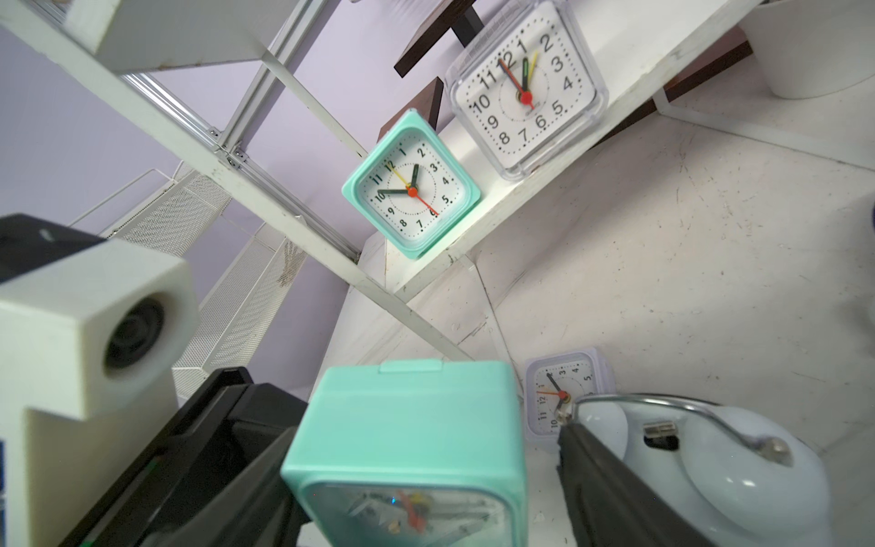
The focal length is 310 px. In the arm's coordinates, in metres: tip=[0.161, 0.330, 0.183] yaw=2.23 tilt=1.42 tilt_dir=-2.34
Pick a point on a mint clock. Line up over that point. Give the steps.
Mint clock: pixel (407, 416)
Where the gripper would land: (434, 442)
Offset right in the picture ≈ 0.014 m (measured parallel to the ground, though from here the point appears left of the landing spot)
Offset up in the picture ≈ -0.005 m (measured parallel to the ground, though from here the point appears above the landing spot)
Picture right, in the arm's axes = (cos(yaw), sin(yaw)) = (cos(2.23), sin(2.23)) = (-0.612, 0.790)
Picture up, in the arm's axes = (-sin(yaw), cos(yaw)) = (-0.790, -0.612)
Move = offset right × picture right + offset up × picture up = 0.014 × (-0.612, 0.790) + (-0.005) × (-0.790, -0.612) = (-0.005, 0.014) m
New position = tip + move = (0.161, 0.330) + (-0.005, 0.014) = (0.156, 0.344) m
Distance to move = √((-0.005)² + 0.014²) = 0.015 m
Lined up to begin with (within 0.02 m)? 0.015 < 0.02, so yes
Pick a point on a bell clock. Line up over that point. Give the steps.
Bell clock: pixel (738, 455)
Where the gripper would land: (434, 442)
Offset right in the picture ≈ 0.067 m
Offset up in the picture ≈ 0.001 m
Picture right, in the arm's axes = (cos(yaw), sin(yaw)) = (cos(2.23), sin(2.23)) = (-0.612, 0.790)
Picture up, in the arm's axes = (-sin(yaw), cos(yaw)) = (-0.790, -0.612)
Move = offset right × picture right + offset up × picture up = 0.067 × (-0.612, 0.790) + 0.001 × (-0.790, -0.612) = (-0.042, 0.052) m
New position = tip + move = (0.161, 0.330) + (-0.042, 0.052) = (0.119, 0.382) m
Distance to move = √((-0.042)² + 0.052²) = 0.067 m
Lined up to begin with (within 0.02 m)? 0.067 ≥ 0.02, so no
